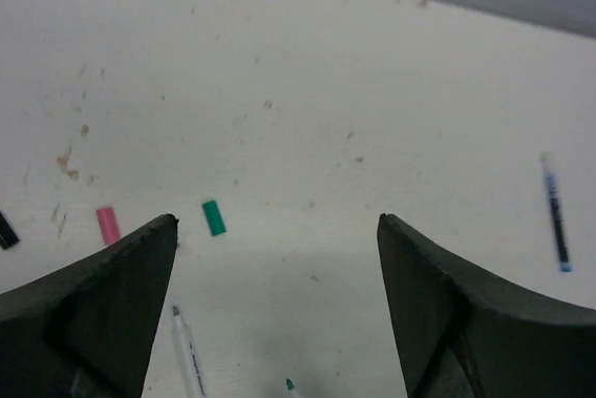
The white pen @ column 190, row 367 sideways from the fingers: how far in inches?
3.4 left
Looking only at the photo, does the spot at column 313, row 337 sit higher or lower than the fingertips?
lower
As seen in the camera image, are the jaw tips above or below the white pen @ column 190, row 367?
above
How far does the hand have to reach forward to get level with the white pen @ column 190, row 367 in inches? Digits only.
0.5
